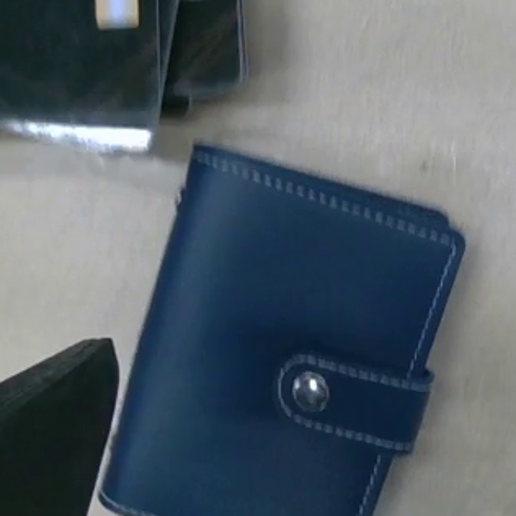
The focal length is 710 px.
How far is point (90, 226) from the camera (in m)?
0.210
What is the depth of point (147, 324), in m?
0.197
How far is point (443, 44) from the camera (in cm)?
19.4
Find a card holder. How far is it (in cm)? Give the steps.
Position in the image: (276, 327)
Endpoints: (142, 330), (423, 410)
Size in pixels = √((423 − 142)² + (410 − 330)²) = 292 px
Physical size ≈ 8.0 cm
Depth = focal length × physical size ÷ size in pixels = 710 × 8.0 ÷ 292 = 19.5 cm
